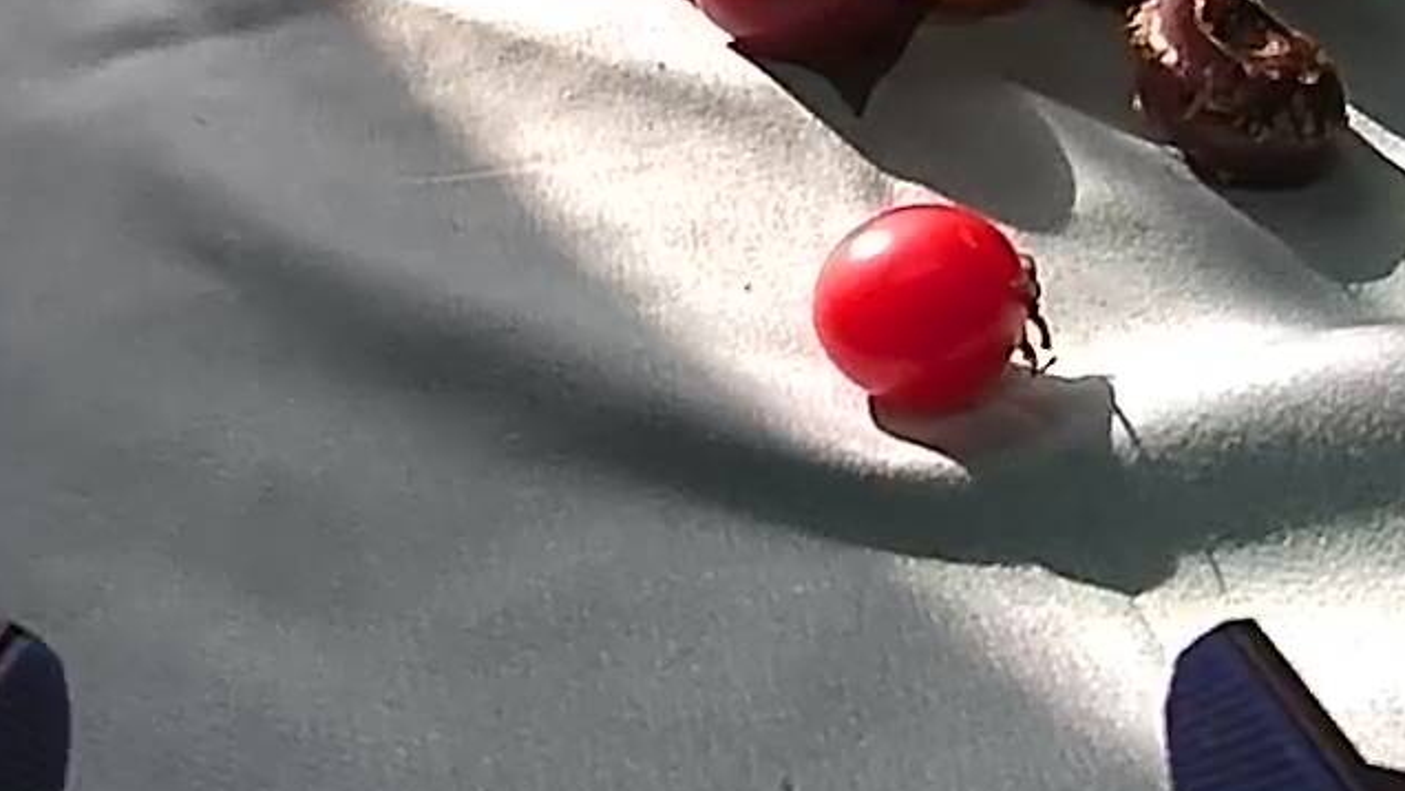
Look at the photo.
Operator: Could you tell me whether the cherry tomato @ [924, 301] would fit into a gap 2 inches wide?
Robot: yes
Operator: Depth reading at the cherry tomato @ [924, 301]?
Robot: 7.4 inches
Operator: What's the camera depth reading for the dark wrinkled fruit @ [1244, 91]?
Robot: 8.5 inches
